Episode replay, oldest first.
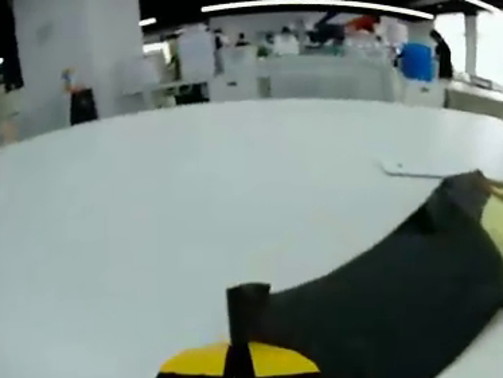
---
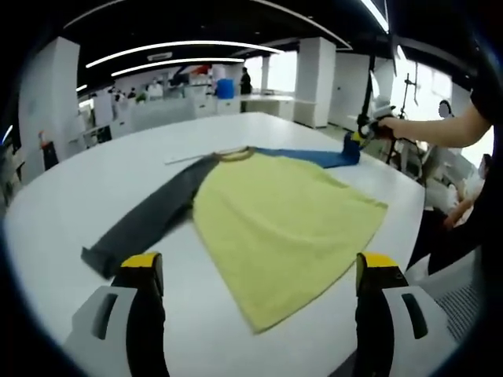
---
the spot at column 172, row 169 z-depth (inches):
16.6
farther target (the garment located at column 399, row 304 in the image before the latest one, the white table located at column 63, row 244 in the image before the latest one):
white table
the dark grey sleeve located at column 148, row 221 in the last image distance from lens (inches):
10.1
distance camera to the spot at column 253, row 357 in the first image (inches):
3.5
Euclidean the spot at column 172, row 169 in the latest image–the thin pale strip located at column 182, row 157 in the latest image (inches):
2.8
